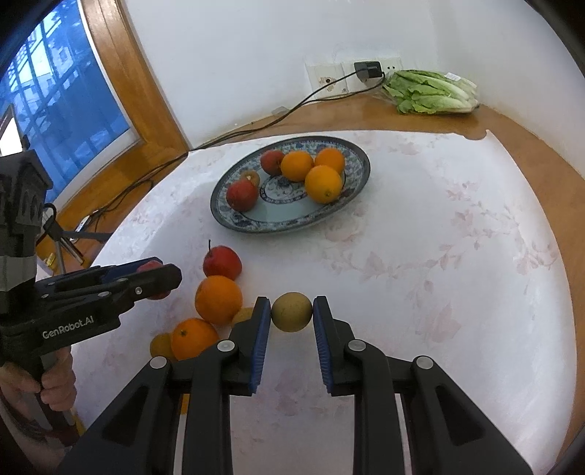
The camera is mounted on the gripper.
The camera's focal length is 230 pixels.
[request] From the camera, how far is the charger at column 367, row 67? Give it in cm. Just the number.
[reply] 35.9
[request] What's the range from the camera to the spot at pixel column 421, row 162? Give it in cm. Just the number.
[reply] 21.7
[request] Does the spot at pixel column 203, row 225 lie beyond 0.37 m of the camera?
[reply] No.
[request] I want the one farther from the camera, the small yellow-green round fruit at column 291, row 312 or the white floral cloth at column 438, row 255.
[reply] white floral cloth
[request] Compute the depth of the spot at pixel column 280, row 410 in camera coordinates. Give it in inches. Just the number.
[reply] 4.3
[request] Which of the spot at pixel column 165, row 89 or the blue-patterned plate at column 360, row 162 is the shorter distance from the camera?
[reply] blue-patterned plate at column 360, row 162
